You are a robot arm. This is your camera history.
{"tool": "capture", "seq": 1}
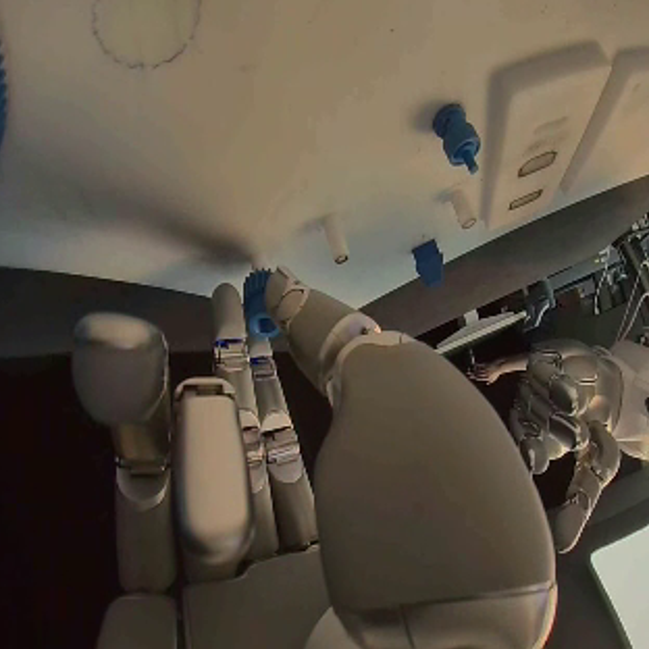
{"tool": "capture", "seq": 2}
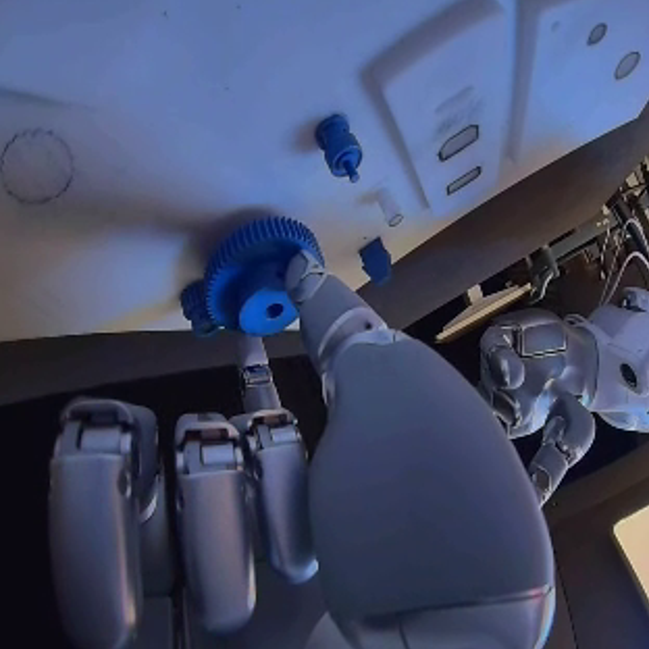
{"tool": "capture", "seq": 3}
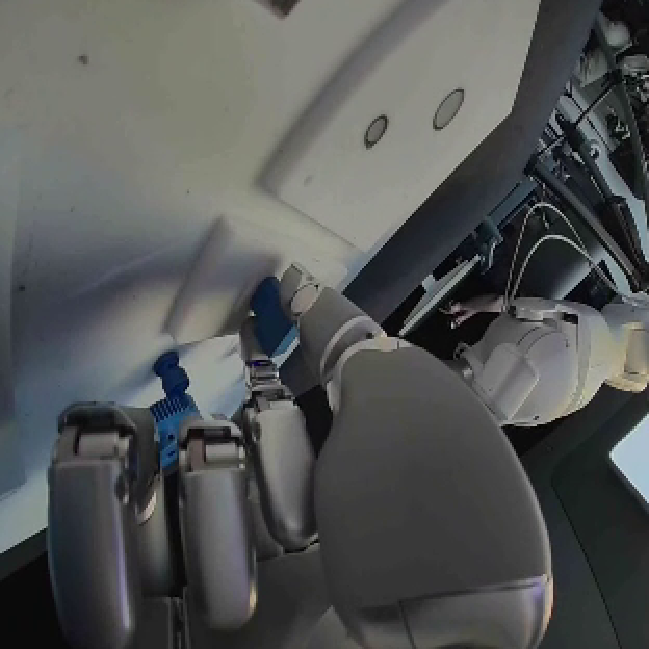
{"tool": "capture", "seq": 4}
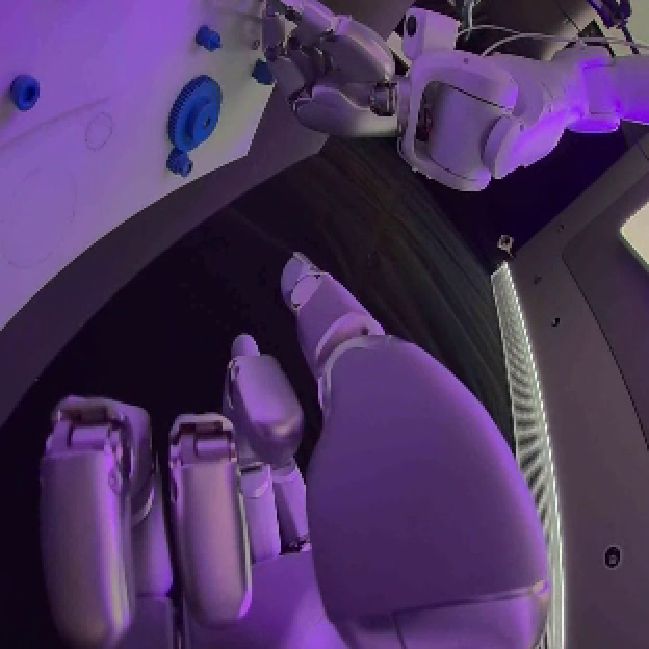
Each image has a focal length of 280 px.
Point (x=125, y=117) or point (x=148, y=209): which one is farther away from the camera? Point (x=148, y=209).
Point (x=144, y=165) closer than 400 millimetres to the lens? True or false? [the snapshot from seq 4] True.
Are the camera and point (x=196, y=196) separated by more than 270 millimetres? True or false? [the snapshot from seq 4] True.
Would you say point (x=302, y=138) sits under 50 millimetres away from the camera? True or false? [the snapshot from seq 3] False.
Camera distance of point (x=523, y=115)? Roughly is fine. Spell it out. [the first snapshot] Eighty-five millimetres.
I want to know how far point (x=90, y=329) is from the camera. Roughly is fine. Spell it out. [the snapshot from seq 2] One hundred twenty-two millimetres.
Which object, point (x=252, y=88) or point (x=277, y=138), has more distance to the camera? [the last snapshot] Point (x=277, y=138).
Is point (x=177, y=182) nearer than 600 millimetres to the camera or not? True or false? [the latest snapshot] True.
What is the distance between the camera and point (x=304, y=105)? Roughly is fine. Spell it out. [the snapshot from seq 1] Seventy-seven millimetres.
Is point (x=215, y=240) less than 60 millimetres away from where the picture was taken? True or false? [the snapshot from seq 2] False.
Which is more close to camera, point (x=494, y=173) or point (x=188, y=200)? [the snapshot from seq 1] Point (x=188, y=200).
